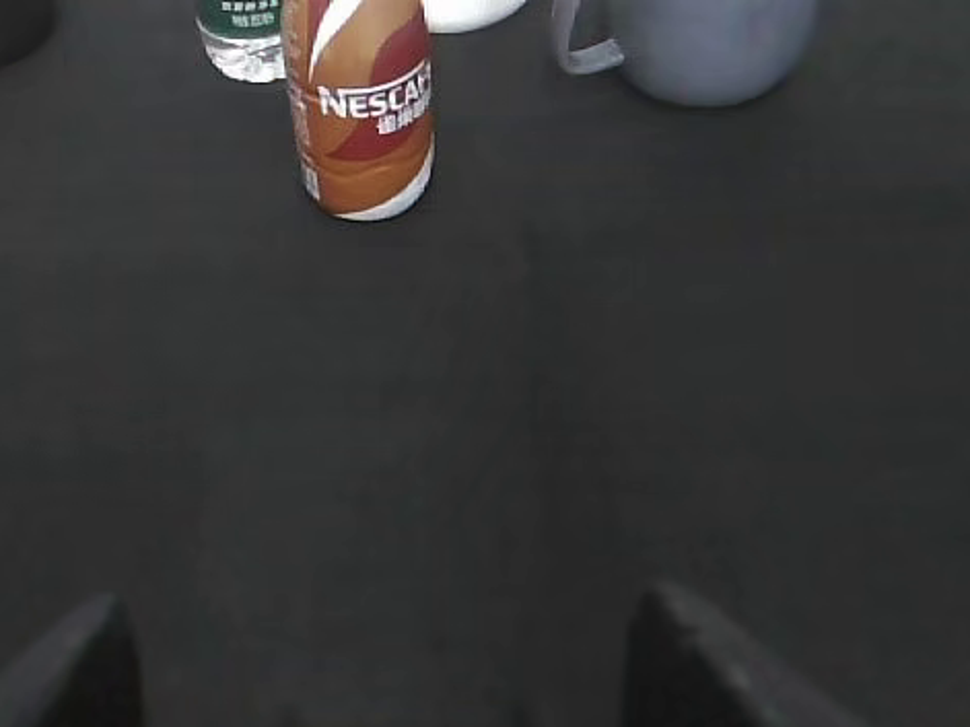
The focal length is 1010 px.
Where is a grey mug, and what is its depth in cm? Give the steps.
Position in the image: (703, 44)
Opposite edges: (555, 53), (802, 53)
Apparent size = 802 − 555 = 247 px
Actual size ≈ 9.8 cm
Depth = focal length × actual size / apparent size = 1010 × 9.8 / 247 = 40.1 cm
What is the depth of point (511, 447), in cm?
32.7
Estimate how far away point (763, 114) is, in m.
0.41
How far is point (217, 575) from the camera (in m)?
0.31
